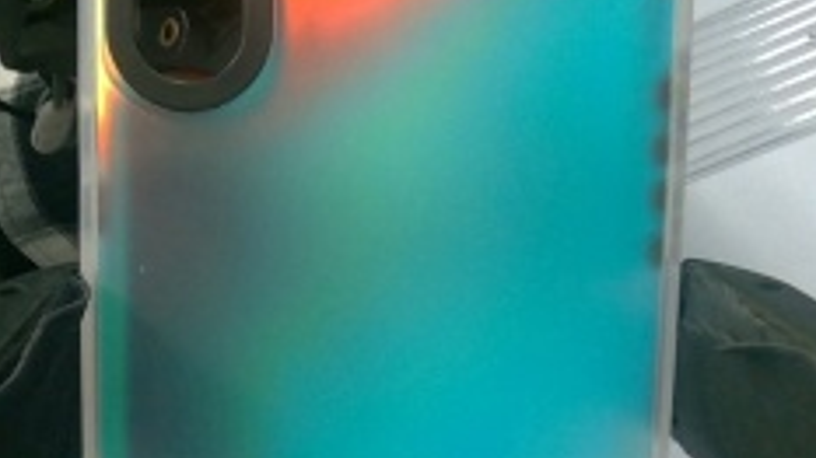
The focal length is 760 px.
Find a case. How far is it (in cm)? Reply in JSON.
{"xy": [379, 295], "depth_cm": 8.5}
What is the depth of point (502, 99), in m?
0.083
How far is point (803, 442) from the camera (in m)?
0.070
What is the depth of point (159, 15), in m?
0.082
